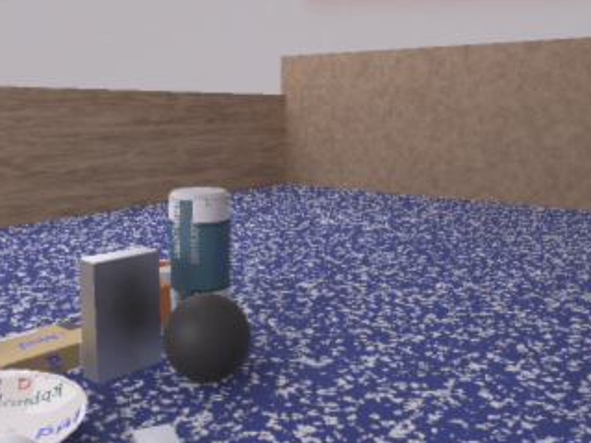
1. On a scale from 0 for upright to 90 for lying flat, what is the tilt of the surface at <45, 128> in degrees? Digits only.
0
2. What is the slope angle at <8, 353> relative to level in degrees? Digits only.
1
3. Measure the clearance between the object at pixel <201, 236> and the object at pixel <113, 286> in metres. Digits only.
0.032
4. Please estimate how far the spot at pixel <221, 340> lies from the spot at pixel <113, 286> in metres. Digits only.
0.093
